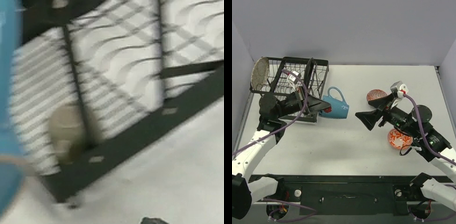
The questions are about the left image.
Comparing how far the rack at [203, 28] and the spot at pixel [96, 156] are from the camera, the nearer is the spot at pixel [96, 156].
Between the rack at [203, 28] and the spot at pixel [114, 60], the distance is 5.3 inches.
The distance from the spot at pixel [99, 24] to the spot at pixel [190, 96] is 9.8 inches.
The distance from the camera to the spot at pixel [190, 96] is 22.3 inches.
